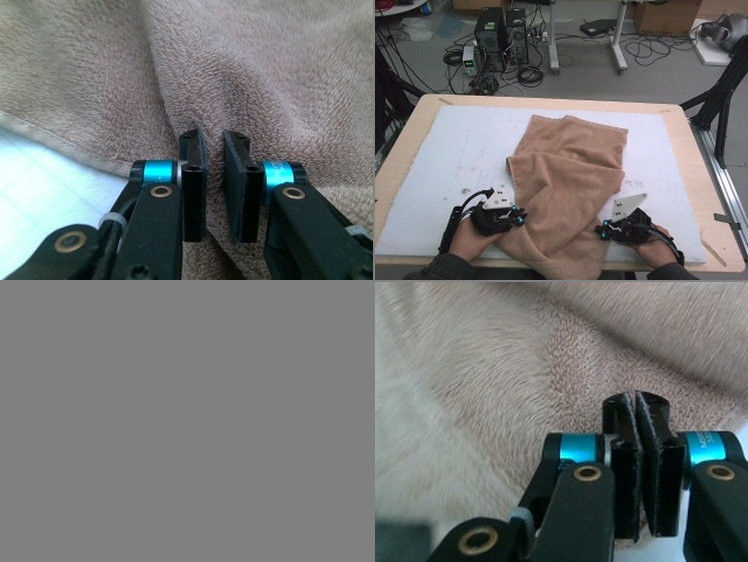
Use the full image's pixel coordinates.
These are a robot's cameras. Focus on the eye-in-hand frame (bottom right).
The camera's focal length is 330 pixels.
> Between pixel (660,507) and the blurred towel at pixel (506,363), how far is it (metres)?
0.094 m
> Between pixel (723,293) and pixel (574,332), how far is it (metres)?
0.064 m
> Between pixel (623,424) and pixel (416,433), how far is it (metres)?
0.096 m
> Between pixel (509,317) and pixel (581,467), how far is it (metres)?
0.110 m
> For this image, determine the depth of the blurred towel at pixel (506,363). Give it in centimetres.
14.6 cm
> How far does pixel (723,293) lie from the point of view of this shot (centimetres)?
12.2 cm
